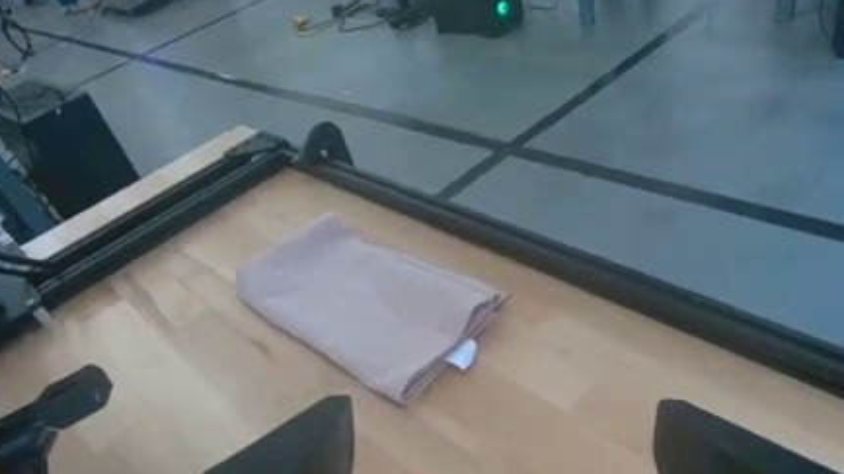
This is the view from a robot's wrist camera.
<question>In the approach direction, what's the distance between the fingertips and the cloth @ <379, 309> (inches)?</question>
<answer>14.7 in along the approach axis.</answer>
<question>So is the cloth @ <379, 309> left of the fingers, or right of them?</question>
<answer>Going by the photo, left.</answer>
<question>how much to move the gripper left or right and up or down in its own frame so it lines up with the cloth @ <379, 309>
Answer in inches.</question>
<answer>Move the gripper 2.7 in to the left and 4.2 in down.</answer>
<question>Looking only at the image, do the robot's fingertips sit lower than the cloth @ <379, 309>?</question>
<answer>Yes.</answer>
